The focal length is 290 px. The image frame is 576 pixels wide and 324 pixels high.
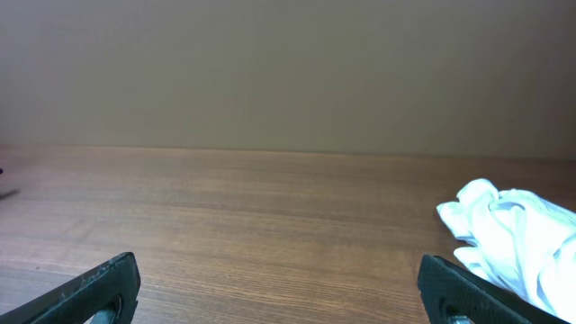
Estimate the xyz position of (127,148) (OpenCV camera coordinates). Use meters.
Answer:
(-0.383, -0.029, 0.704)

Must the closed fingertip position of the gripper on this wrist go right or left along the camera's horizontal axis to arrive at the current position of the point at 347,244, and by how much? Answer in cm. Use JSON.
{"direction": "right", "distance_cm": 8.0}

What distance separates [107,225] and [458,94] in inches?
24.39

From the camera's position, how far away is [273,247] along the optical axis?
0.37m

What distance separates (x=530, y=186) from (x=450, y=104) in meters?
0.18

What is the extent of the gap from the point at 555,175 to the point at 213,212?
0.57 meters

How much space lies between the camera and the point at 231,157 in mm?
628

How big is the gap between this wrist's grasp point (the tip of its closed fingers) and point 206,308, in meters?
0.25

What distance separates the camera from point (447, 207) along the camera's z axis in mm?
401

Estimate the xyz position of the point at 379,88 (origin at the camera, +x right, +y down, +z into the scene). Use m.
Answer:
(0.174, -0.134, 0.540)

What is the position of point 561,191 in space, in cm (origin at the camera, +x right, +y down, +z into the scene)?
(42.5, 4.7, 44.6)

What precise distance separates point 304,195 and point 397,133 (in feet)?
0.78

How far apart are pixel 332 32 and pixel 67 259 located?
0.52 meters

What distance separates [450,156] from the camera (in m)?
0.57

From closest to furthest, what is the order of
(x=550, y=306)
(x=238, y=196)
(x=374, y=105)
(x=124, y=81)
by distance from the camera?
(x=550, y=306) → (x=238, y=196) → (x=374, y=105) → (x=124, y=81)

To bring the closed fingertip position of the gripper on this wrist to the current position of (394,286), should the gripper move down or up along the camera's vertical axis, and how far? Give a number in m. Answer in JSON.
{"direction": "down", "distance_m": 0.098}

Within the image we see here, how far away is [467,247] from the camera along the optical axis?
338 millimetres

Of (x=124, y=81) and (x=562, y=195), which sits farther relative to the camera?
(x=124, y=81)

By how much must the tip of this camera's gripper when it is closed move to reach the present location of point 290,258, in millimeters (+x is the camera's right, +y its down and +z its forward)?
(6, 83, 258)

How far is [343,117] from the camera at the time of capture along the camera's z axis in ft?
1.90

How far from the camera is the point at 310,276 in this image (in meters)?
0.33

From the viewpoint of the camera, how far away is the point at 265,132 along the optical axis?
2.061 ft

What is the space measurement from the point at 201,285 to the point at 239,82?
397 mm

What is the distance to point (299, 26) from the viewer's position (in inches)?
20.38

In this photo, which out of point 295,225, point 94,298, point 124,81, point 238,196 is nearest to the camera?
point 94,298

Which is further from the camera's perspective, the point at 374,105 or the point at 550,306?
the point at 374,105

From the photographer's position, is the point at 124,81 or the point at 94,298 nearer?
the point at 94,298
